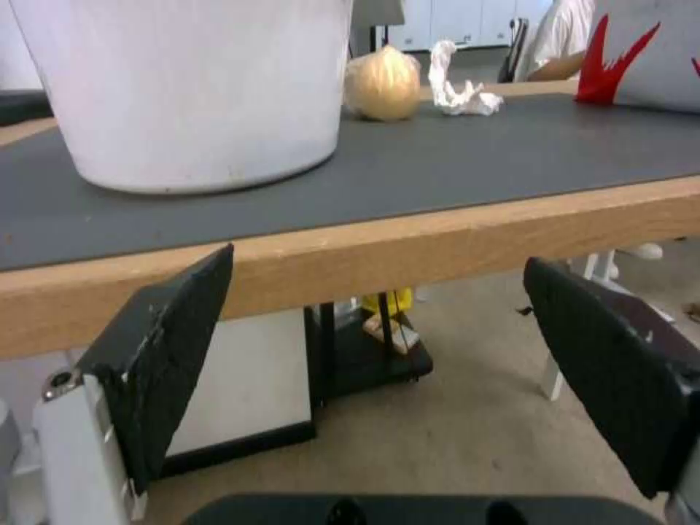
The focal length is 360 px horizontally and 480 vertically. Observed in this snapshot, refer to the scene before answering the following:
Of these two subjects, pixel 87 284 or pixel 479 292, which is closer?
pixel 87 284

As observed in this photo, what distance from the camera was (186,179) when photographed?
19.7 cm

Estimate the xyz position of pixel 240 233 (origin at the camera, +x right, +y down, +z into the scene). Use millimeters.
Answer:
(-51, -11, 168)

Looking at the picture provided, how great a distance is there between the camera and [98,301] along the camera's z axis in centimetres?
14.3

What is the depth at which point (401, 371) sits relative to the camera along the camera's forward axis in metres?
1.20

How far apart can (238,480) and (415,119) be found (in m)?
0.92

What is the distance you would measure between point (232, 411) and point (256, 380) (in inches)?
4.10

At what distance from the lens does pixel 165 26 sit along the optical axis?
0.16 meters

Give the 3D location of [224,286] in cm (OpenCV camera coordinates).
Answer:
(-4.1, 0.6, 11.6)

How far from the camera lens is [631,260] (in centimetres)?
194.5

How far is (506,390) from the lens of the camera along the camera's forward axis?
1.22m

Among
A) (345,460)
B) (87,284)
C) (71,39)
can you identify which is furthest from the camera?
(345,460)

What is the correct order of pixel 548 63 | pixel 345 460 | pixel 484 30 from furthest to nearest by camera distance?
pixel 484 30, pixel 548 63, pixel 345 460

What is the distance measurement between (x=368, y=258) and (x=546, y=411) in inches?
47.95

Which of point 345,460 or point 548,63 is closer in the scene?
point 345,460

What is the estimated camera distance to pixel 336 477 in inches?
39.27

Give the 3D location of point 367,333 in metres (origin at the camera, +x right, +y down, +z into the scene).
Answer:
(0.071, 0.197, 1.345)

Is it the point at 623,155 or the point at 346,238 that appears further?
the point at 623,155

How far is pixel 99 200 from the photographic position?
8.04 inches

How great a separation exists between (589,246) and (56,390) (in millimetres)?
234

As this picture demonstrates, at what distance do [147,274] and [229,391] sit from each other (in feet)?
3.14

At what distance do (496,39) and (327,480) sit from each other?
3.07 meters

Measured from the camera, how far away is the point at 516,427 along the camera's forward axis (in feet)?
3.62
